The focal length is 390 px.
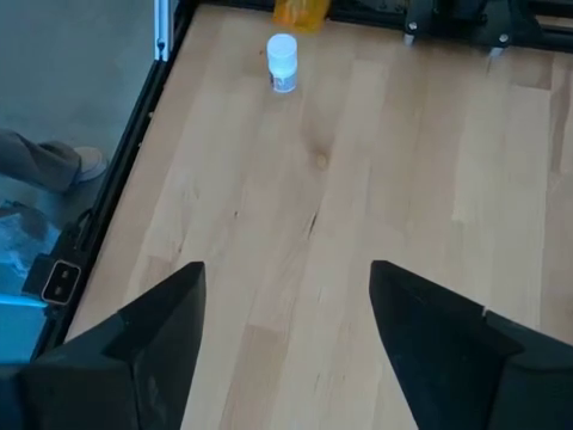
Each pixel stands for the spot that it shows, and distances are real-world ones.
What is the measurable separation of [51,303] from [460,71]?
1.800ft

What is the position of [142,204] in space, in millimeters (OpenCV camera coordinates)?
(-175, -12, 454)

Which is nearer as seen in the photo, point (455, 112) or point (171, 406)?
point (171, 406)

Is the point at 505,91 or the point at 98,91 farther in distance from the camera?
the point at 98,91

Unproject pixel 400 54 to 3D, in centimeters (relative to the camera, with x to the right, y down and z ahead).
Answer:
(14.7, -20.9, 50.8)

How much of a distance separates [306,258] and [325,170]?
0.356 feet

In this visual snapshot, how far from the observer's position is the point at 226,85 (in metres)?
0.504

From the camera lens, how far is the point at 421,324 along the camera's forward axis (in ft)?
0.272

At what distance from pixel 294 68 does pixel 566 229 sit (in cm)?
34.7

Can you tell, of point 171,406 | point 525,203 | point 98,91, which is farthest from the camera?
point 98,91

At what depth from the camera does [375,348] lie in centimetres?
39.6

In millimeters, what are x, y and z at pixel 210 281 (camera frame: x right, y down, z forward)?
(-85, 73, 422)

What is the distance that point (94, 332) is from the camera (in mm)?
62

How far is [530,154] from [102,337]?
0.509 metres

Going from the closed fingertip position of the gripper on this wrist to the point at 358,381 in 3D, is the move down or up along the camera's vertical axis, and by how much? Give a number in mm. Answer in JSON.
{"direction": "down", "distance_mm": 147}

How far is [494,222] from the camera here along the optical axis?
433 millimetres

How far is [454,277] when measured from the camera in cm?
41.6

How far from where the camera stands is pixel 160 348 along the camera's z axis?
6.4 cm

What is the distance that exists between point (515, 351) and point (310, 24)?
1.767 ft

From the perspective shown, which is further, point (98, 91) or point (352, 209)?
point (98, 91)

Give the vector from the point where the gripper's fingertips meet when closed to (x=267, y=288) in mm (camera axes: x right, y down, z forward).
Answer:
(-23, 62, 308)

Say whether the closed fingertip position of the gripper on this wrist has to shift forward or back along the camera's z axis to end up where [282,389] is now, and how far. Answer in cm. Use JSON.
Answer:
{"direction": "forward", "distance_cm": 27.6}

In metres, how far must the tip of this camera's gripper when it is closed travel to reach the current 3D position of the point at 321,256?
0.321

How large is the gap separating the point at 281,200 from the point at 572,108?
1.181 feet

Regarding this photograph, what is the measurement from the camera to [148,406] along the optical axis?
60mm

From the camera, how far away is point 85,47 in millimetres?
1445

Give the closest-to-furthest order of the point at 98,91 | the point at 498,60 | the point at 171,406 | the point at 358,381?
the point at 171,406 → the point at 358,381 → the point at 498,60 → the point at 98,91
